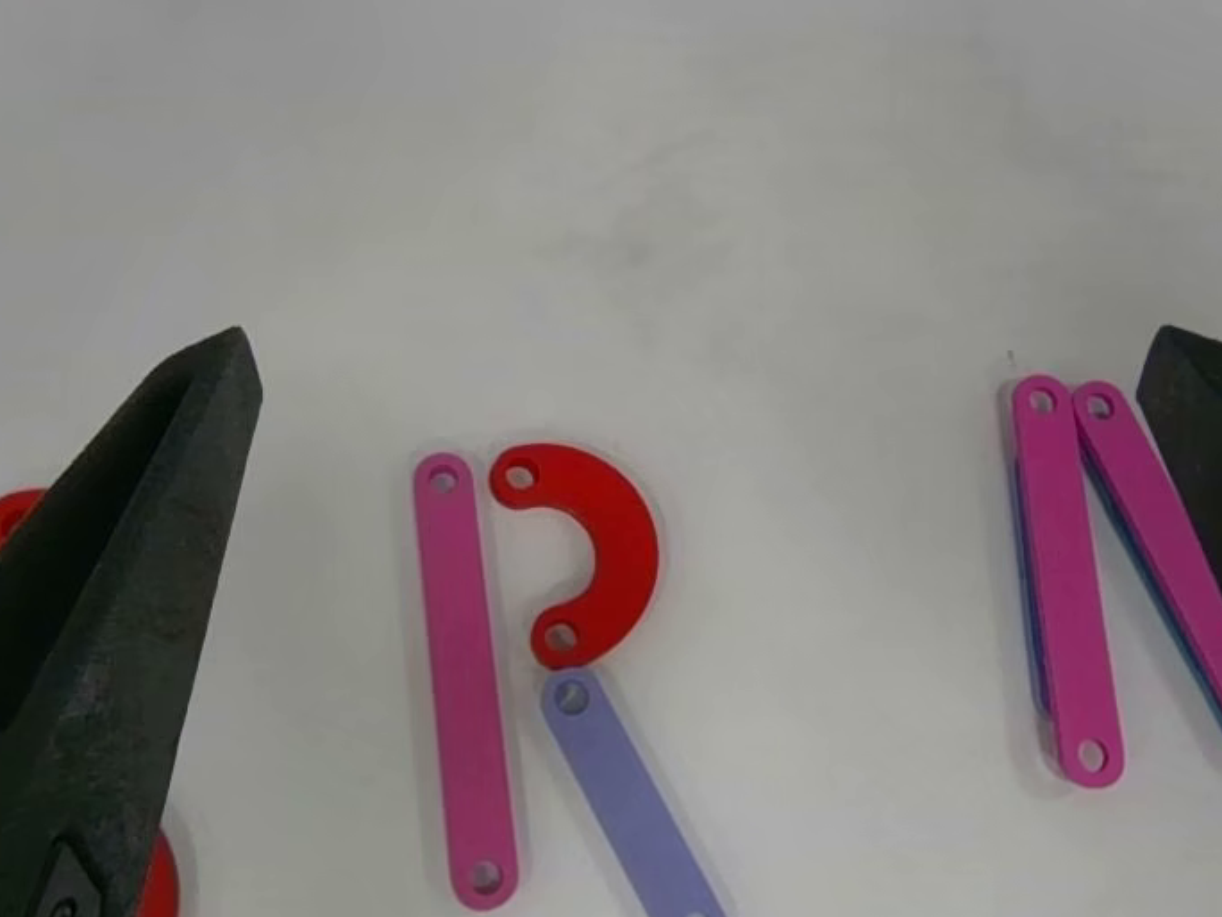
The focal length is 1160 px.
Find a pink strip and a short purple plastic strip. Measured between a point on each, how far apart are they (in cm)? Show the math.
Pink strip: at (460, 633), depth ≈ 33.1 cm
Short purple plastic strip: at (674, 892), depth ≈ 31.3 cm
Offset in the image plane ≈ 9.1 cm
Depth offset = 33.1 − 31.3 = 1.8 cm
Distance = √(offset in the image plane² + depth offset²) = √(9.1² + 1.8²) = 9.3 cm
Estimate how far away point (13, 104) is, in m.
0.389
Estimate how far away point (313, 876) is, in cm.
30.8
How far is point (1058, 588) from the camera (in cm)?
35.5
